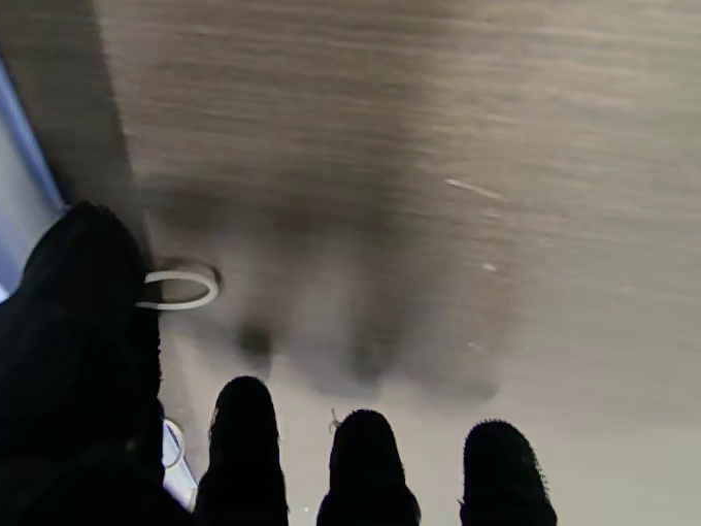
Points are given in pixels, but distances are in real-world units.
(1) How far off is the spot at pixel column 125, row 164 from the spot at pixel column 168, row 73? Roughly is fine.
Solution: The distance is about 3 centimetres.
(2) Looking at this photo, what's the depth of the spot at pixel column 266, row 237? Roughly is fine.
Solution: Its depth is about 13 centimetres.
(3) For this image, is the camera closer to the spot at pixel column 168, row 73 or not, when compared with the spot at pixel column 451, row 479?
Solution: Yes
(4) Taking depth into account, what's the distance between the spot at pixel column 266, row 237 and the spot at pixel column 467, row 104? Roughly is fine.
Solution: Roughly 6 centimetres.
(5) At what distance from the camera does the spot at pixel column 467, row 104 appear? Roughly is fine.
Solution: 10 centimetres or so.
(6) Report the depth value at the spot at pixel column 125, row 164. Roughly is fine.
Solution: 11 centimetres from the camera.
